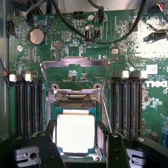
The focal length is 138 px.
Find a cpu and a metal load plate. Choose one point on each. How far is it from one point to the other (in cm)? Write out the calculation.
Cpu: at (75, 133), depth: about 14.0 cm
Metal load plate: at (75, 62), depth: about 12.1 cm
Gap across the image: about 6.9 cm
Depth gap = 14.0 - 12.1 = 1.9 cm
Distance = sqrt(gap across the image^2 + depth gap^2) = sqrt(6.9^2 + 1.9^2) = 7.2 cm
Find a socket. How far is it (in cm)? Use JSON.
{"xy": [73, 104], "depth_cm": 17.5}
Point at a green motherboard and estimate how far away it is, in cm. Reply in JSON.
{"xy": [57, 48], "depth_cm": 18.1}
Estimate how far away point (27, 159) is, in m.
0.096
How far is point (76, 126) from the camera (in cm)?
14.0
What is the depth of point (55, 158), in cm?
7.5
